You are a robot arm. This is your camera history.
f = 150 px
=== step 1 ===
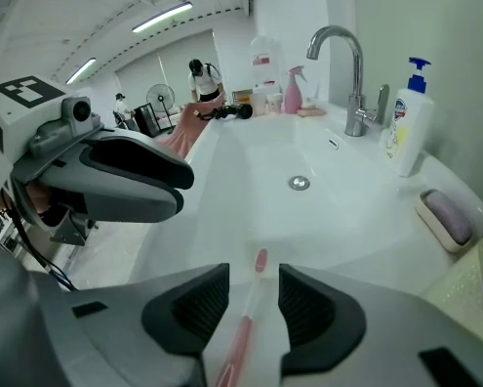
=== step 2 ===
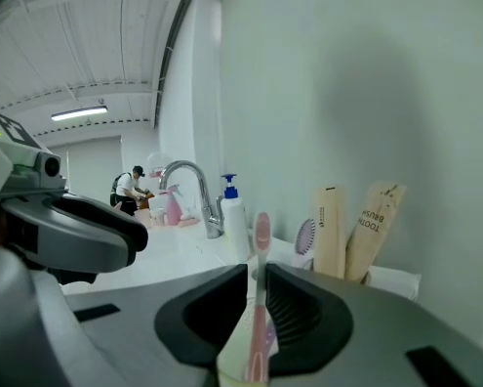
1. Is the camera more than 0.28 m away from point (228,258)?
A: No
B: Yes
B
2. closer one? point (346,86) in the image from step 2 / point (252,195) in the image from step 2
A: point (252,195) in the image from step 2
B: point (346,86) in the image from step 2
B
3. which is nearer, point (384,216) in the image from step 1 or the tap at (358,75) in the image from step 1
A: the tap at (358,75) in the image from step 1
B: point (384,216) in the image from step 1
B
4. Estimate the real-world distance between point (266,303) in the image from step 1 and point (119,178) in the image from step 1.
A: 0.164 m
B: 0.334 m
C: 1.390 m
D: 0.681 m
A
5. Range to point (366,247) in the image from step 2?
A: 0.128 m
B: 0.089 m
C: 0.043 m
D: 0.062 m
A
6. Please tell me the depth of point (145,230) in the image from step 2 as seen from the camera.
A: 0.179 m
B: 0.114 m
B
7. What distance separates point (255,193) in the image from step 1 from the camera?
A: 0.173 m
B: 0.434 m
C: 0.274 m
B
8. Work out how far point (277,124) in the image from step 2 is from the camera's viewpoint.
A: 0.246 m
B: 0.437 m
B
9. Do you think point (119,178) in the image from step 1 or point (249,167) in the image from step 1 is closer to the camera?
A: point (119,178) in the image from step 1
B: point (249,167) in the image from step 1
A
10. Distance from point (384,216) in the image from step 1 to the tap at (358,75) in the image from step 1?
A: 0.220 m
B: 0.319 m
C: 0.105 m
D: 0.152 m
B
